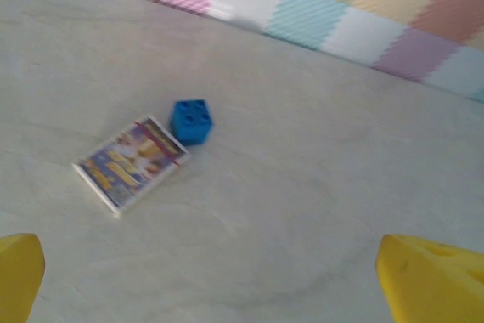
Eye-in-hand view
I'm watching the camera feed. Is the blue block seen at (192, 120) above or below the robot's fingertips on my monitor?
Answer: Above
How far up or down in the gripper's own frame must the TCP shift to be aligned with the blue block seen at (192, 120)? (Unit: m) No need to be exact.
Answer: Down: 0.06 m
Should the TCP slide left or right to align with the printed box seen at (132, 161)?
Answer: Left
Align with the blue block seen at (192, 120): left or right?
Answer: Left
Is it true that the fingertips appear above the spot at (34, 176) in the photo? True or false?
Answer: False
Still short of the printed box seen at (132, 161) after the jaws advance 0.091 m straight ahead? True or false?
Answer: True
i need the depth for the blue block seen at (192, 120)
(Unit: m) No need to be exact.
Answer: ~0.32 m
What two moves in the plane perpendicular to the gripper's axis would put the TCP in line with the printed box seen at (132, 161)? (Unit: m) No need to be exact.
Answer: Left: 0.07 m; down: 0.09 m
